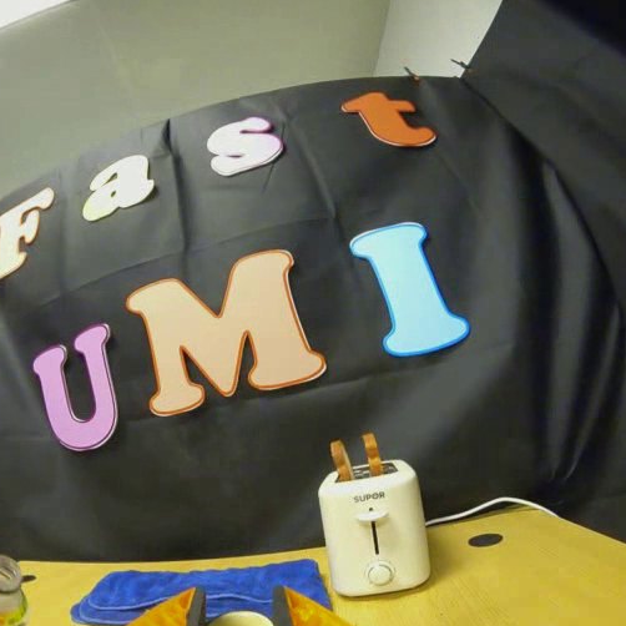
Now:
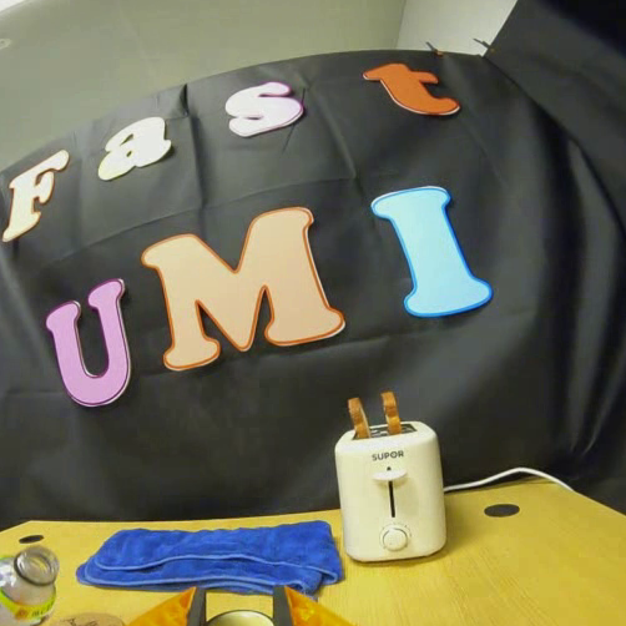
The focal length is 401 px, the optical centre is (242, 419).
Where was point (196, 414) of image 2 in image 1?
[183, 458]
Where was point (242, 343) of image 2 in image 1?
[226, 388]
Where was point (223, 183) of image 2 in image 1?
[205, 225]
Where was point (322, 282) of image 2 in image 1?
[303, 325]
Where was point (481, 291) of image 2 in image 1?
[459, 327]
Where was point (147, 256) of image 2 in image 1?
[132, 301]
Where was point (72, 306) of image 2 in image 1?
[59, 350]
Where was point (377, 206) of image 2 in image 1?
[355, 245]
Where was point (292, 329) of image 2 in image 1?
[274, 374]
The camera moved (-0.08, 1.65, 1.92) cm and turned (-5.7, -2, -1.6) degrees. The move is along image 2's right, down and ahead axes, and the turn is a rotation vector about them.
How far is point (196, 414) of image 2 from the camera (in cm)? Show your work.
Same point in image 1: (183, 458)
Lens distortion: small
Corrected for the turn = (183, 458) rotated by (5.7, 2, 1.6) degrees = (197, 416)
Disparity in y = 416 − 414 = 2 px, too small to triangulate
Estimated depth ≈ 83.9 cm
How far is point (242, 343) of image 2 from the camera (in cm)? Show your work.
Same point in image 1: (226, 388)
Lens distortion: too large to triangulate
Estimated depth ≈ 79.9 cm
